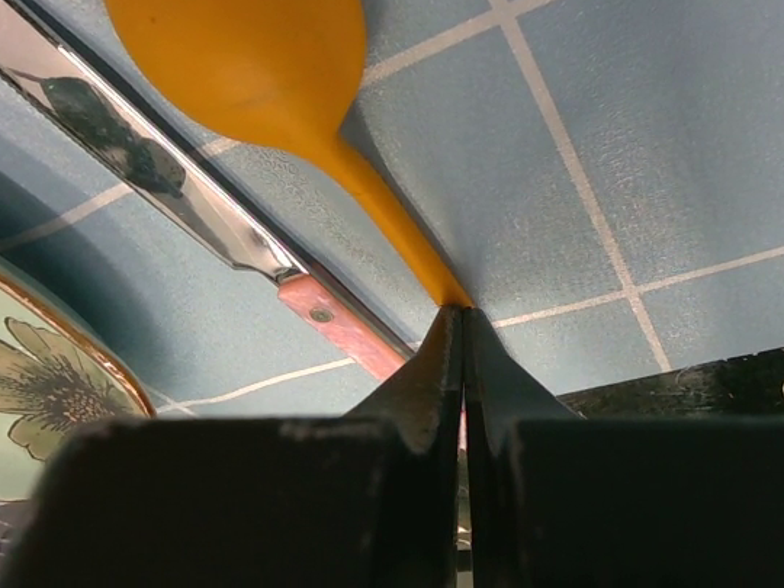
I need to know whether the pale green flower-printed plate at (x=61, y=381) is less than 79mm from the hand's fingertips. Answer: no
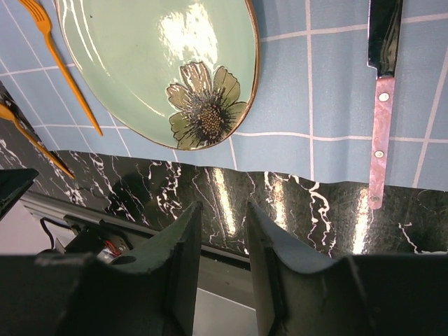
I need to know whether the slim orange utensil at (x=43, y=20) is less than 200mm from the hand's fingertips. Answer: no
